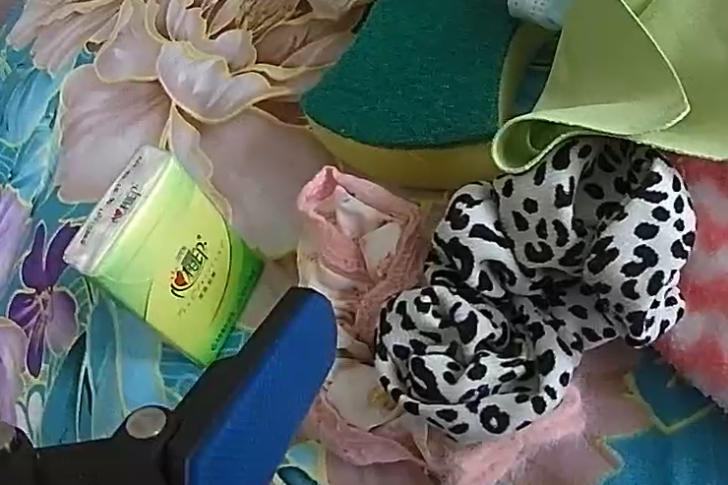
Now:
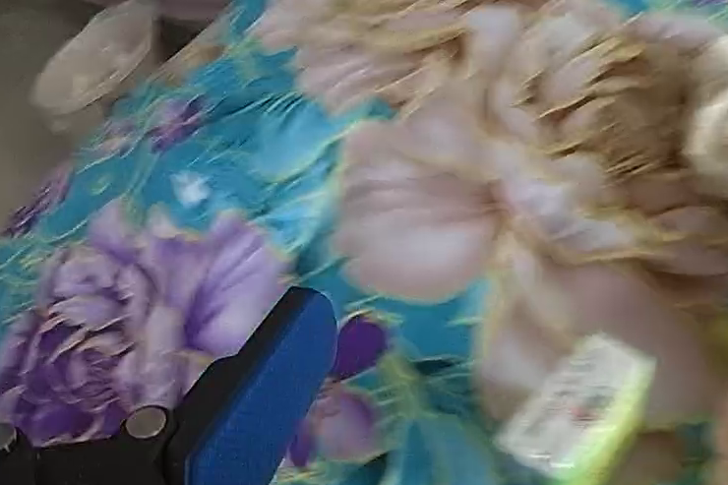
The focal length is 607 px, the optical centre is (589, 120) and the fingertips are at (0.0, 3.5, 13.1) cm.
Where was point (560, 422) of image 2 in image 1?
[100, 227]
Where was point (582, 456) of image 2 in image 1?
[114, 253]
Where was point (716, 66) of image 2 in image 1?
out of view
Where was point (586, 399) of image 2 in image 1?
[121, 203]
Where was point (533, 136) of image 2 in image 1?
[195, 30]
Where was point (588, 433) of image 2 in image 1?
[119, 230]
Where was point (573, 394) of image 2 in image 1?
[113, 201]
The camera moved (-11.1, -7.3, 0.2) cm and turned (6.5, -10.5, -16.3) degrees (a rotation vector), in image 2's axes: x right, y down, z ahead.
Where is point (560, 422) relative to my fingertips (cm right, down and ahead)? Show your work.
Match in image 1: (100, 227)
Lens distortion: too large to triangulate
Depth ~ 15.1 cm
Right of the camera ~ -0.8 cm
Down from the camera ~ 8.2 cm
Offset = (right, down, depth) - fingertips = (-0.8, 8.2, 15.1) - (0.0, 3.5, 13.1) = (-0.8, 4.7, 2.0) cm
Would closing now pinch that exact spot? no
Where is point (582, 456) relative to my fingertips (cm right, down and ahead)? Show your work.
Match in image 1: (114, 253)
Lens distortion: too large to triangulate
Depth ~ 14.5 cm
Right of the camera ~ -0.2 cm
Down from the camera ~ 9.0 cm
Offset = (right, down, depth) - fingertips = (-0.2, 9.0, 14.5) - (0.0, 3.5, 13.1) = (-0.2, 5.5, 1.4) cm
Would closing now pinch that exact spot? no
